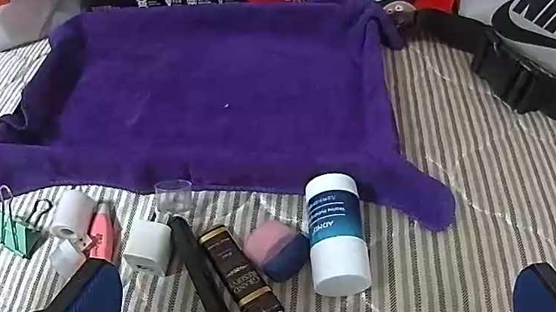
Operator: If the white plug slid steadily rightward across the picture while the dark tube stayed put, would their side-to-side gap shrink at first?
[A] no
[B] yes
Robot: B
Operator: Right or left: which direction should I push the white plug to close its gap with the photo's centre line?
[A] right
[B] left
Robot: A
Operator: In standard image pixel coordinates, would the check x(the white bottle at 337,233) > x(the dark tube) pass?
[A] yes
[B] no
Robot: A
